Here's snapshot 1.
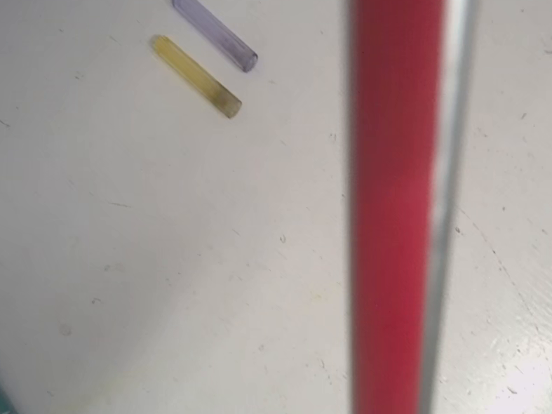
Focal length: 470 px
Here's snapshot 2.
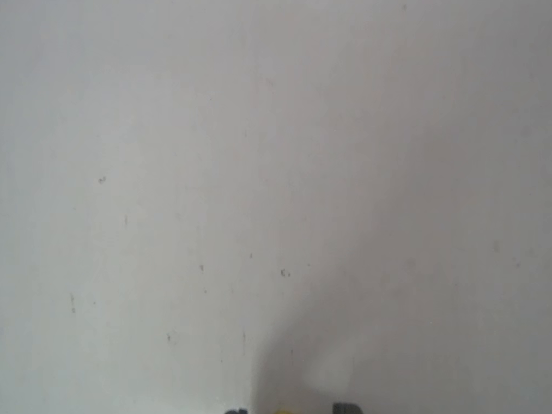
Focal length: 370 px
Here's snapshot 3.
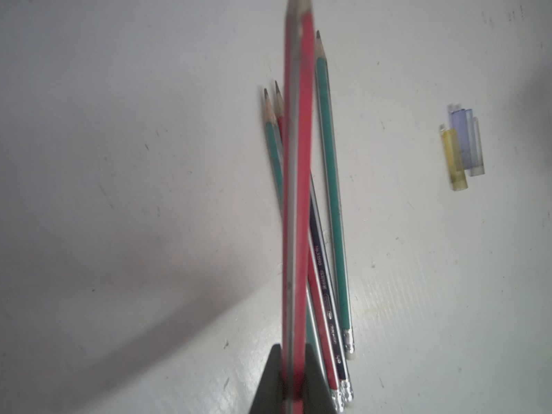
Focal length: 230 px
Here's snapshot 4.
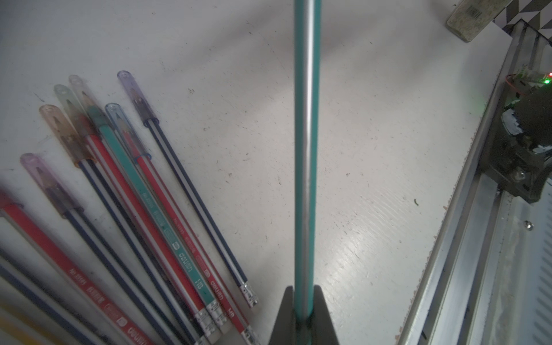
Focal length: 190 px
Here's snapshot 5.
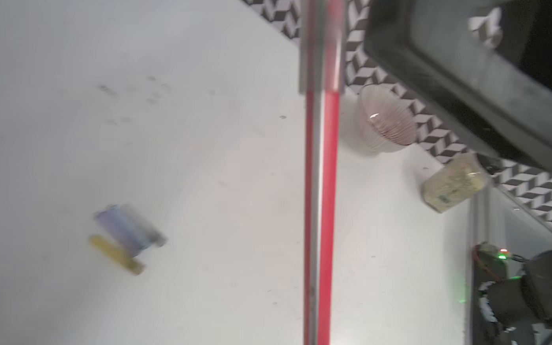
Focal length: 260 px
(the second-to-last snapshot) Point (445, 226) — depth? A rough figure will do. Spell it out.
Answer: one hundred eighty-four millimetres
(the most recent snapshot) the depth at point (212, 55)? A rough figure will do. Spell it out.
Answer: four hundred thirty-one millimetres
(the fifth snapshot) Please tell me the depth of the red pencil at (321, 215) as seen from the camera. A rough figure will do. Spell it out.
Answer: sixty-four millimetres
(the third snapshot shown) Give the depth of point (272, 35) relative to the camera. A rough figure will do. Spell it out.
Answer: one hundred thirty-eight millimetres
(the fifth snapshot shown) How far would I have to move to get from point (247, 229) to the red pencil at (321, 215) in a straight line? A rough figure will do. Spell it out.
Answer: two hundred forty-four millimetres
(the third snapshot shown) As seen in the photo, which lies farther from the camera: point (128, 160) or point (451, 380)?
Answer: point (451, 380)
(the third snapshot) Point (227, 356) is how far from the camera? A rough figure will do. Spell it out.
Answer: one hundred sixteen millimetres
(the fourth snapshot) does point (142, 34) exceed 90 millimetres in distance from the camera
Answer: yes
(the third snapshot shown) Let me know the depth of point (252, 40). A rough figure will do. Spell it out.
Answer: one hundred thirty-three millimetres
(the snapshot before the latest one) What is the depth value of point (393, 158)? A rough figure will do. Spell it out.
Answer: one hundred ninety-seven millimetres
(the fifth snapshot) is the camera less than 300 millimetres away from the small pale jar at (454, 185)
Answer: no
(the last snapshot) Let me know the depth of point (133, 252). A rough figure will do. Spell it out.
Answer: two hundred forty-nine millimetres
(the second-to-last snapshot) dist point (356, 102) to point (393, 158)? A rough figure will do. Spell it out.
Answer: sixty-eight millimetres
